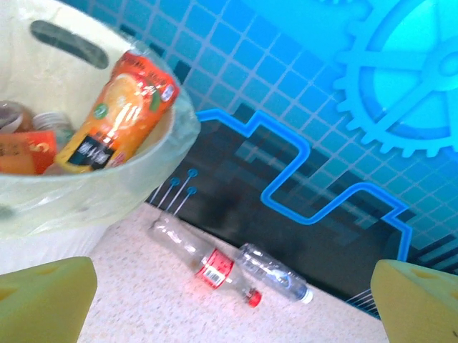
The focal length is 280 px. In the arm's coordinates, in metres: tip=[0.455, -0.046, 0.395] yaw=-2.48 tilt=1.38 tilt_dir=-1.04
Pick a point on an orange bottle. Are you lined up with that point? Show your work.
Orange bottle: pixel (117, 114)
Where the gripper would land if lowered vertically: below the picture
Gap right in the picture ≈ -0.068 m
Gap up in the picture ≈ 0.171 m
Picture right, in the arm's axes = (cos(yaw), sin(yaw)) = (cos(-2.48), sin(-2.48)) = (-0.789, -0.614)
Picture up, in the arm's axes = (-sin(yaw), cos(yaw)) = (0.614, -0.789)
Move = gap right * picture right + gap up * picture up = -0.068 * (-0.789, -0.614) + 0.171 * (0.614, -0.789) = (0.159, -0.093) m
Target = tip + move = (0.455, -0.046) + (0.159, -0.093) = (0.614, -0.139) m
Length of the move = sqrt(0.159^2 + (-0.093)^2) = 0.184 m
Lined up (within 0.02 m)? 0.184 >= 0.02, so no
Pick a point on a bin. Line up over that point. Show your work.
Bin: pixel (107, 193)
Where the gripper would land if lowered vertically: below the picture
Gap right in the picture ≈ -0.047 m
Gap up in the picture ≈ 0.100 m
Picture right, in the arm's axes = (cos(yaw), sin(yaw)) = (cos(-2.48), sin(-2.48)) = (-0.789, -0.614)
Picture up, in the arm's axes = (-sin(yaw), cos(yaw)) = (0.614, -0.789)
Move = gap right * picture right + gap up * picture up = -0.047 * (-0.789, -0.614) + 0.100 * (0.614, -0.789) = (0.098, -0.050) m
Target = tip + move = (0.455, -0.046) + (0.098, -0.050) = (0.553, -0.096) m
Length of the move = sqrt(0.098^2 + (-0.050)^2) = 0.110 m
Lined up before the move (within 0.02 m)? 0.110 >= 0.02, so no
